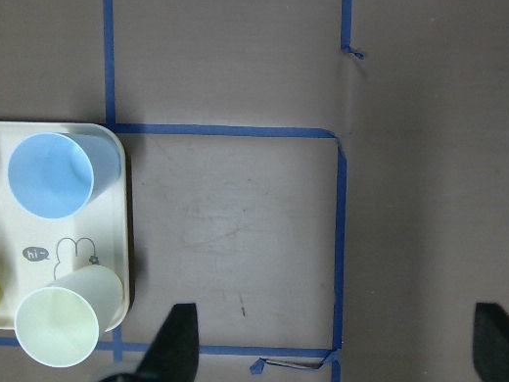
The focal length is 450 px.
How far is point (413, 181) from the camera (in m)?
0.474
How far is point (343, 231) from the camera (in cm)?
48.1
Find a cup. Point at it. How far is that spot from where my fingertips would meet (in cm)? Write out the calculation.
Where the fingertips would meet: at (340, 311), depth: about 16.0 cm
Cup: at (62, 318), depth: about 46.9 cm
Forward = object depth - fingertip depth = 46.9 - 16.0 = 30.9 cm
Right of the fingertips: about -26.4 cm
Down from the fingertips: about 11.9 cm
Straight-line distance = sqrt(forward^2 + right^2 + down^2) = sqrt(30.9^2 + (-26.4)^2 + 11.9^2) = 42.3 cm
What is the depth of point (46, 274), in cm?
49.1
